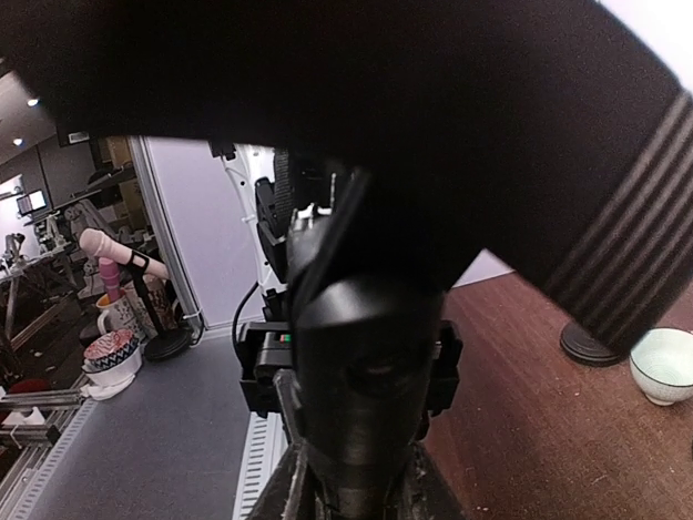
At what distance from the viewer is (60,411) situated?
539 mm

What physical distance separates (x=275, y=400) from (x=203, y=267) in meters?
0.614

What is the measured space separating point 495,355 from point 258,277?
35.3 cm

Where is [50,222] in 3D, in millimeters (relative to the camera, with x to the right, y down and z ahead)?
(-2937, -366, 2920)

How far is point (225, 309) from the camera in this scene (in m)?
0.766

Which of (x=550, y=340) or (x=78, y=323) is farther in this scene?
(x=78, y=323)

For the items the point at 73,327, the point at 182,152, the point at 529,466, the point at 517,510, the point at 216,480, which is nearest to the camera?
the point at 517,510

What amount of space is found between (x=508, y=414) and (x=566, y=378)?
9.9 centimetres

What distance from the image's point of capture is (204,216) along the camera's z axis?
0.703 metres

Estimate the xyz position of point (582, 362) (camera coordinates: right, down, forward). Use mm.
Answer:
(315, 137, 422)

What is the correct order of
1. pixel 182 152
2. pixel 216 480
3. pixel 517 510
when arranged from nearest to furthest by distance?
pixel 517 510 < pixel 216 480 < pixel 182 152

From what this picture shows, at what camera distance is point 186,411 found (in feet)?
1.684

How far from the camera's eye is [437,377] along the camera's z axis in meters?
0.180

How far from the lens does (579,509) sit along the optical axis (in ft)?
0.806

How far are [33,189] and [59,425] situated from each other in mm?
3968

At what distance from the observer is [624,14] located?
528mm

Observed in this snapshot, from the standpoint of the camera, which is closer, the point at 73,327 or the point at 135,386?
the point at 135,386

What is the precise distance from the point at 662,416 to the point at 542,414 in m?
0.151

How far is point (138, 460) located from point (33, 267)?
12.194 feet

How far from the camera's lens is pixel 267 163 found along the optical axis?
0.307 metres

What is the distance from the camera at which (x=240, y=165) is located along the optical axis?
0.450 metres

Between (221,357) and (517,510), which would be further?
(221,357)

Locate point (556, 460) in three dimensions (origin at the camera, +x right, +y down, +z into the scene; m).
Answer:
(0.214, 0.207, 0.307)
